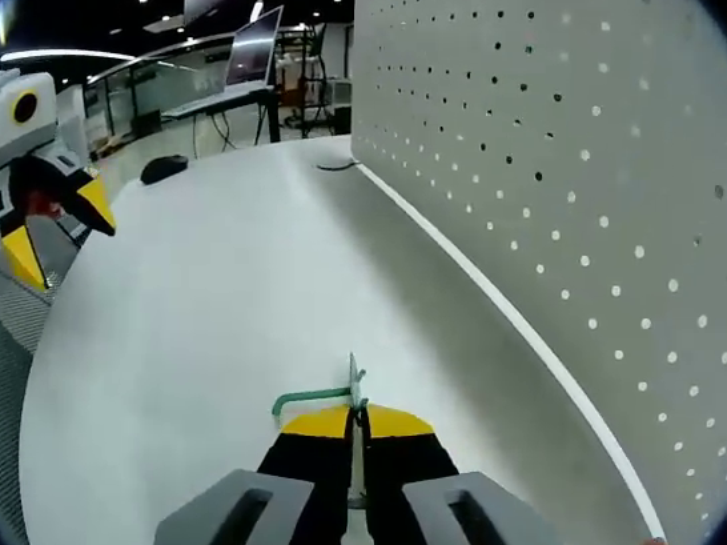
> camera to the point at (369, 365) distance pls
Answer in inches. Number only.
6.2
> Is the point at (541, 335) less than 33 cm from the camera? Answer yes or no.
Yes
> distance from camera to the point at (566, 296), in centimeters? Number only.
13.6
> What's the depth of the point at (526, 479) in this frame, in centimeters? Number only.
9.9
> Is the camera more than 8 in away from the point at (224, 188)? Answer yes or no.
Yes
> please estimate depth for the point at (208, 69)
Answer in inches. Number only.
160.4
